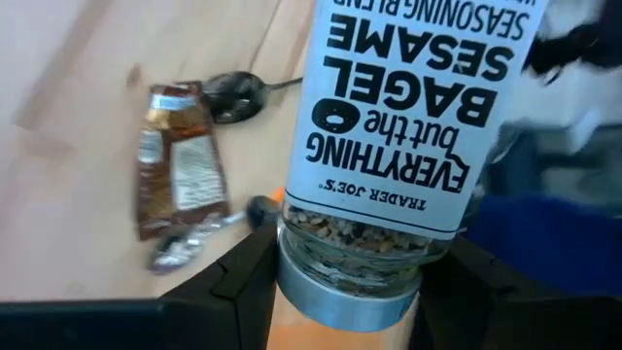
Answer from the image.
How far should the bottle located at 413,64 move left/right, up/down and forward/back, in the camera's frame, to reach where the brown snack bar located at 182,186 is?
Left 12.9 cm; down 2.8 cm; forward 20.5 cm
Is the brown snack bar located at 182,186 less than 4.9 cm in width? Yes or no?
No
